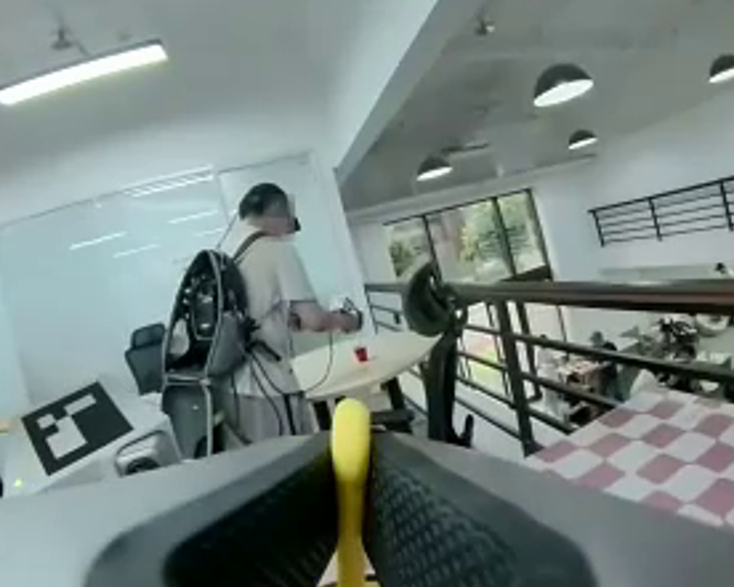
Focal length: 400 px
the camera and the surface at x=22, y=131 less than 4 feet apart?
no
the camera and the surface at x=559, y=139 less than 8 feet apart?
no
the camera and the surface at x=86, y=508 less than 0.08 feet apart?
no
the camera and the surface at x=562, y=126 less than 6.7 feet apart?
no
